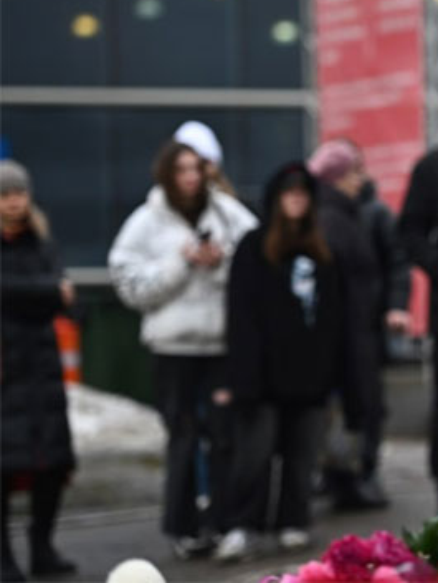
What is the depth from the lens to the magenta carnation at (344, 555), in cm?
639.6
